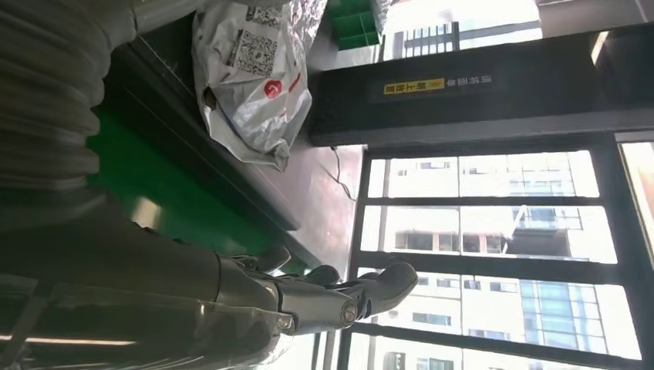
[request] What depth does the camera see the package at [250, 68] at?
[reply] About 26.0 cm from the camera.
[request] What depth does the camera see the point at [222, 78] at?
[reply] About 25.4 cm from the camera.
